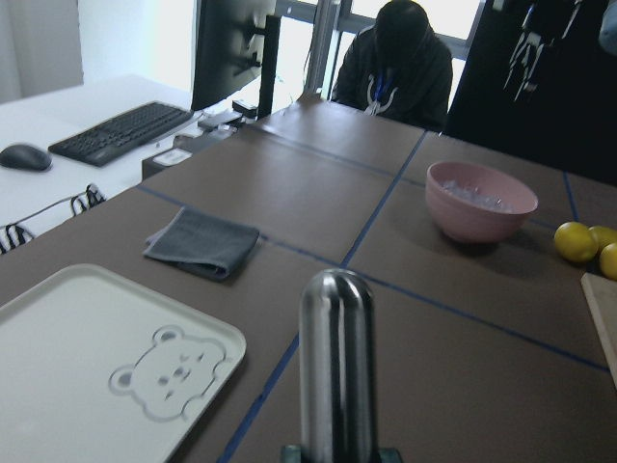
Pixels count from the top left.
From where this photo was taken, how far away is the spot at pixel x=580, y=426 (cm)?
51.2 centimetres
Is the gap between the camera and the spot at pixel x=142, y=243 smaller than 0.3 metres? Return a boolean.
false
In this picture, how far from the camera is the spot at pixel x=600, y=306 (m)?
0.704 metres
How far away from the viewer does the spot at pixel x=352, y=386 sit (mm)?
124 millimetres
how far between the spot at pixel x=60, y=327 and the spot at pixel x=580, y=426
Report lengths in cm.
60.5 centimetres
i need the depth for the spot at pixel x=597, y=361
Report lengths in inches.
24.1 inches
